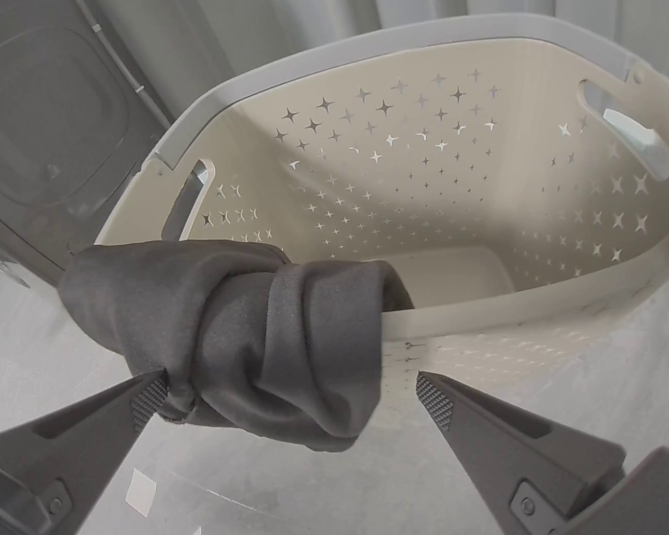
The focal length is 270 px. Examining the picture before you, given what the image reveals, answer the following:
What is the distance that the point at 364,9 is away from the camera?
38.3 cm

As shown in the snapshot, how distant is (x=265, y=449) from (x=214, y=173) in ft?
1.276

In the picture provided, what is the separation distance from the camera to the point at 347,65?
0.716 feet

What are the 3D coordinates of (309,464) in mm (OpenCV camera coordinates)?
(-25, 279, 334)

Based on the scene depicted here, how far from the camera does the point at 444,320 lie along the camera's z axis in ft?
0.318

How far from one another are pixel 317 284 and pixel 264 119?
241 mm

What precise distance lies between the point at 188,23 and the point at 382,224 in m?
0.599

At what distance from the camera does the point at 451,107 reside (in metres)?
0.250

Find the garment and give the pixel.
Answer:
(242, 329)

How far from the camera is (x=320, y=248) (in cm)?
44.9

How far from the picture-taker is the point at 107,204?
0.340m

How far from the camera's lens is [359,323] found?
0.090 metres

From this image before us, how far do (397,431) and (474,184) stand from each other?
340 millimetres

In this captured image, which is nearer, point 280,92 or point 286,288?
point 286,288

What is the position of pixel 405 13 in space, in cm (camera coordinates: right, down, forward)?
(16.0, -47.4, 37.8)

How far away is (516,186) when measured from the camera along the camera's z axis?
0.999ft

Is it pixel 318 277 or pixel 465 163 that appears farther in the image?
pixel 465 163

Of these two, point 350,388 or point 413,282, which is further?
point 413,282
